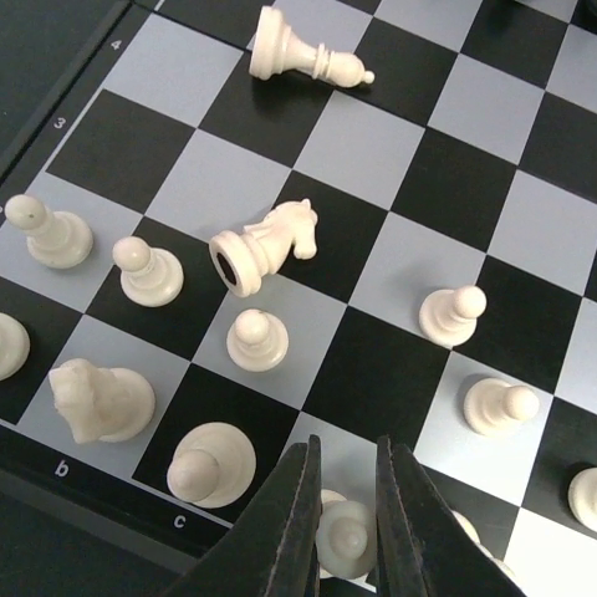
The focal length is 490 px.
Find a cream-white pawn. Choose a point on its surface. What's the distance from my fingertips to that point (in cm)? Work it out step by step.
Where the fingertips would meet: pixel (351, 469), depth ~ 9.6 cm
Cream-white pawn: pixel (60, 241), depth ~ 12.4 cm
Ahead = object depth - fingertip depth = 12.4 - 9.6 = 2.8 cm
Right of the fingertips ~ -7.4 cm
Down from the fingertips ~ -4.8 cm
Distance = sqrt(ahead**2 + right**2 + down**2) = sqrt(2.8**2 + (-7.4)**2 + (-4.8)**2) = 9.3 cm
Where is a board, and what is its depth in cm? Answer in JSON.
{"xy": [529, 154], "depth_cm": 15.5}
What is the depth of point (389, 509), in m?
0.07
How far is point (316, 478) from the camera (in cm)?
8.1
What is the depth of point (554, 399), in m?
0.14
